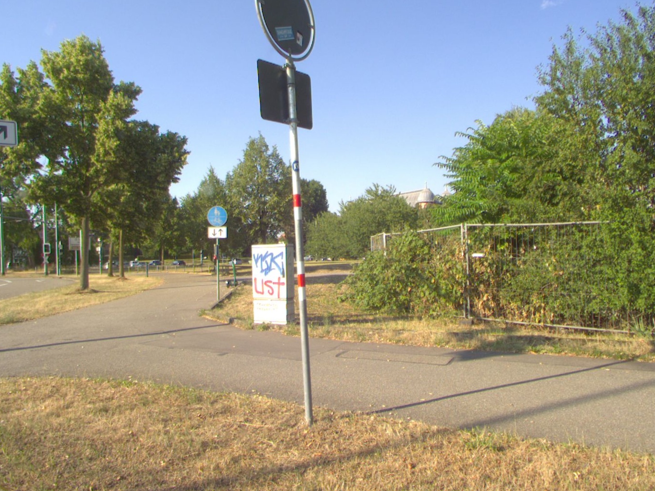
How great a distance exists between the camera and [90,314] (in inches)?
477

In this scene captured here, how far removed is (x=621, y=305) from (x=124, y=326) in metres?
9.37

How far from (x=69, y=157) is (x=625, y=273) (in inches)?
714

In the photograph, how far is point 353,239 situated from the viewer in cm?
6130

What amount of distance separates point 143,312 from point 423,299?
7250 mm

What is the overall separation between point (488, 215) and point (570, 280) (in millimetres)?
2501

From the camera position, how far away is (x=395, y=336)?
24.6 feet

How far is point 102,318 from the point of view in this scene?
11.3m

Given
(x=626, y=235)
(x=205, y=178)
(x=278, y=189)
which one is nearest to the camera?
(x=626, y=235)

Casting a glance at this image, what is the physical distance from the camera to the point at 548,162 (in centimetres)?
893

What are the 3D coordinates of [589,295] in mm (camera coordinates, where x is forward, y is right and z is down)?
(8427, 4621, 848)

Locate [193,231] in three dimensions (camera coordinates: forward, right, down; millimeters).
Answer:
(39945, -11475, -1108)

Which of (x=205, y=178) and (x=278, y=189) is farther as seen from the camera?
(x=205, y=178)

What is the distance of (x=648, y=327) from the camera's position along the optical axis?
778 cm

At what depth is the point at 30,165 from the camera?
1604 centimetres

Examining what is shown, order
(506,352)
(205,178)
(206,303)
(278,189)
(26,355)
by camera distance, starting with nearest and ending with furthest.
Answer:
(506,352) < (26,355) < (206,303) < (278,189) < (205,178)

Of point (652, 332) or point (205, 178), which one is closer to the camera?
point (652, 332)

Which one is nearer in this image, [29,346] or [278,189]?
[29,346]

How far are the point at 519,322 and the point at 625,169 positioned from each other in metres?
3.04

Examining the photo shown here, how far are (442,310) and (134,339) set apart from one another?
6386 mm

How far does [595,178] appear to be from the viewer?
363 inches

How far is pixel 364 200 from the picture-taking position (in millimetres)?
72813

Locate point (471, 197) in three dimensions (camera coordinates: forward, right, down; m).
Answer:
(10.60, 3.18, -1.03)
